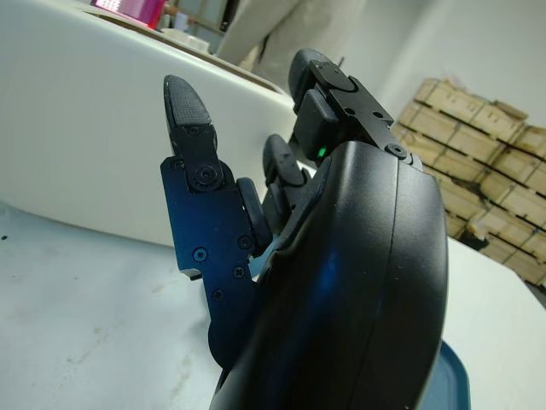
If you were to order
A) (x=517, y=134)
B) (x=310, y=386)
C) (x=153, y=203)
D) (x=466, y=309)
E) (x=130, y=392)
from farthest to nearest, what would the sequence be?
(x=517, y=134)
(x=466, y=309)
(x=153, y=203)
(x=130, y=392)
(x=310, y=386)

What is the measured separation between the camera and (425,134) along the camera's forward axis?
2508mm

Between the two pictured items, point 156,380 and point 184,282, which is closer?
point 156,380

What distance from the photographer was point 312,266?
5.7 cm

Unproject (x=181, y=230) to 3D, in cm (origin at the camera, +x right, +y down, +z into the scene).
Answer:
(-2.4, 0.9, 7.4)

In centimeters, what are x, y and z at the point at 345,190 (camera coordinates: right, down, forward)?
(2.1, -0.2, 6.4)

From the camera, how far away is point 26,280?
0.193 meters

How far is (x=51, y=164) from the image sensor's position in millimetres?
207

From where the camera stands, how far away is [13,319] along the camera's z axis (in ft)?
0.555

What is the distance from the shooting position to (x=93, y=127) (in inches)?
7.67

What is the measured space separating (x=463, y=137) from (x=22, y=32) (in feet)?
10.034

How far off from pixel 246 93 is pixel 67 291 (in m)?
0.207

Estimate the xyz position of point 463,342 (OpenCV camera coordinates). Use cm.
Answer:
(25.3, 18.0, 31.8)

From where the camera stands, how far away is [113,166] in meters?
0.213

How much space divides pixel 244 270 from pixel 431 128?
2.986m

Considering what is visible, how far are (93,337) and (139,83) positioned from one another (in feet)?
0.604

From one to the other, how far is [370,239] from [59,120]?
0.230 metres

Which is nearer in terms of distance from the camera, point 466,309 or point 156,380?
point 156,380

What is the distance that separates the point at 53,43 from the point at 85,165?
88 millimetres

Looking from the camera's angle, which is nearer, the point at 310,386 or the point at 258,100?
the point at 310,386

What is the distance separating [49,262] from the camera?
0.211 meters

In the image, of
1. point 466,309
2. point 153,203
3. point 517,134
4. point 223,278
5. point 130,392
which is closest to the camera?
point 223,278

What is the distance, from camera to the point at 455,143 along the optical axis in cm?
243.1
